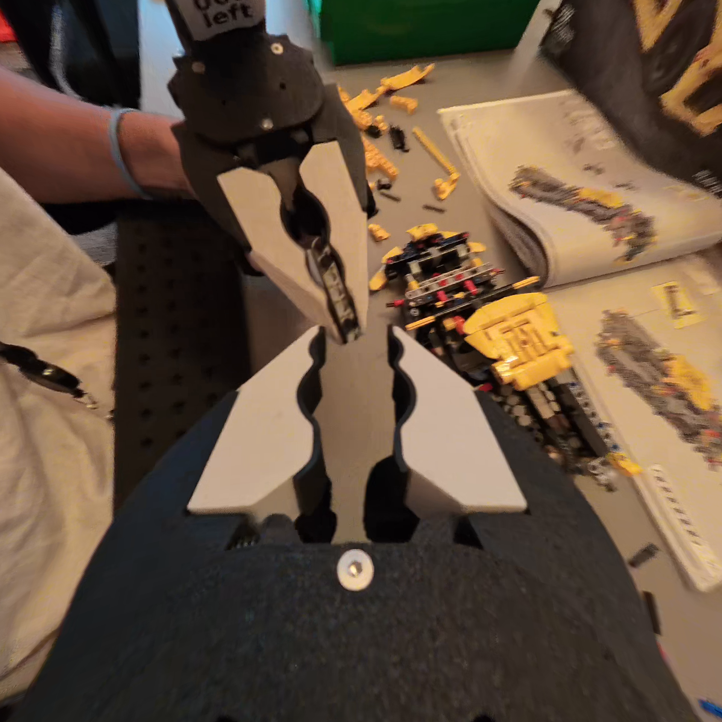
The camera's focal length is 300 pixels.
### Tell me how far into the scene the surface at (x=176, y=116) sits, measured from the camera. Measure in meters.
0.351 metres.

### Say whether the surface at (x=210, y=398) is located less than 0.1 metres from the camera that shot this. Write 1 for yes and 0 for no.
0

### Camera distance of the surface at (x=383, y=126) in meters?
0.354 metres.

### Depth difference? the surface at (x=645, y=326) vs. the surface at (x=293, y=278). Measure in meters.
0.136 metres.

